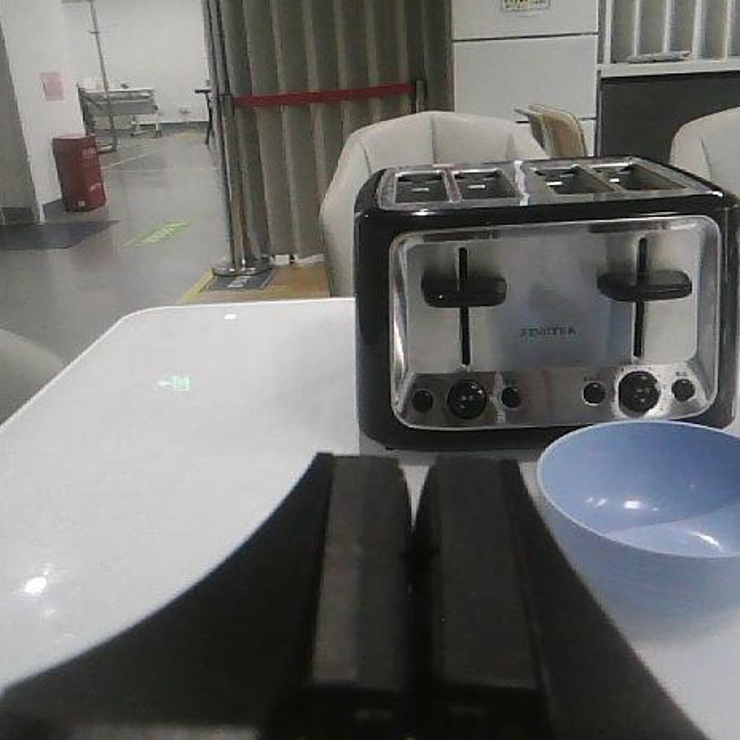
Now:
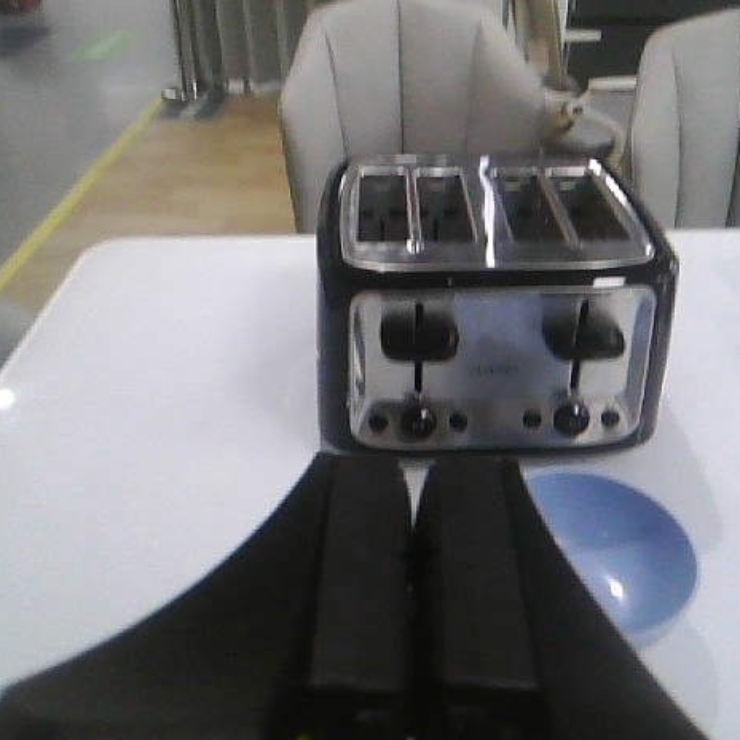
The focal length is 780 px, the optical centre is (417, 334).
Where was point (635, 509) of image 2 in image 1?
[726, 458]
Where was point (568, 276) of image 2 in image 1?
[620, 208]
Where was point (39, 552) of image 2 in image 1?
[43, 544]
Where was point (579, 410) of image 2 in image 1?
[647, 380]
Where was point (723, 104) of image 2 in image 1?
out of view
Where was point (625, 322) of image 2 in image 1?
[689, 265]
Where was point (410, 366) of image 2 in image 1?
[456, 328]
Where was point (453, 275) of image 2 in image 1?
[496, 211]
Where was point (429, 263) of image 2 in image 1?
[471, 206]
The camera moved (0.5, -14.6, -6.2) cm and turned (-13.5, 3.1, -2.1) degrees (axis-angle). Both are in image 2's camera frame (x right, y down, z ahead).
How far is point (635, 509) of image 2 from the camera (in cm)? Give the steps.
Match in image 1: (726, 458)
Lens distortion: small
Without the rotation = (726, 458) rotated by (13.5, -3.1, 2.1) degrees = (674, 283)
Disparity in y = 283 - 509 = -226 px
Pixels from centre = 283 - 334 = -51 px
Depth = (focal length × move down - pixels from centre × move ahead) / disparity = (780 × (-14.6) - (-51) × (-6.2)) / (-226) = (-11388 - 316.2) / (-226) = -11704.2 / (-226) = 51.8 cm
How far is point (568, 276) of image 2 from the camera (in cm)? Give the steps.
Match in image 1: (620, 208)
Lens distortion: small
Without the rotation = (620, 208) rotated by (13.5, -3.1, 2.1) degrees = (596, 19)
Disparity in y = 19 - 276 = -257 px
Pixels from centre = 19 - 334 = -315 px
Depth = (focal length × move down - pixels from centre × move ahead) / disparity = (780 × (-14.6) - (-315) × (-6.2)) / (-257) = (-11388 - 1953) / (-257) = -13341 / (-257) = 51.9 cm
